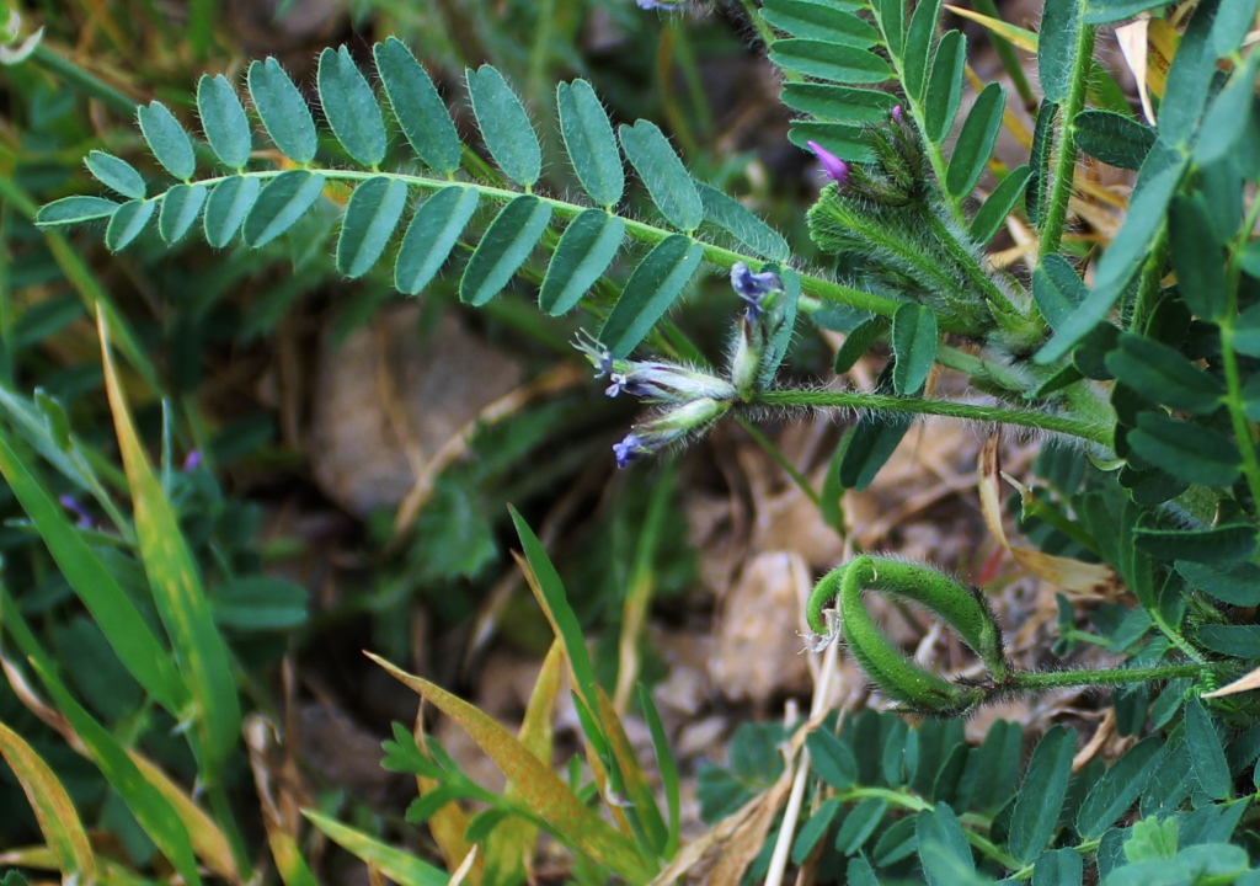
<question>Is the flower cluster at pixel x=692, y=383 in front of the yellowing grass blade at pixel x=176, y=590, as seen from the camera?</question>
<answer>yes</answer>
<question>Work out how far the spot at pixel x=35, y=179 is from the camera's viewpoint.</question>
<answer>Roughly 26.1 centimeters.</answer>
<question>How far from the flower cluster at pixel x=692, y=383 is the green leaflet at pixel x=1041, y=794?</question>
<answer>Just about 5.2 centimeters.</answer>
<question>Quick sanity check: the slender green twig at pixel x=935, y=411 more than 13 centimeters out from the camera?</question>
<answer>yes</answer>
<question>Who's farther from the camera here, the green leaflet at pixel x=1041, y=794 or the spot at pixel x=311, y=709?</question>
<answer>The spot at pixel x=311, y=709 is further away.</answer>
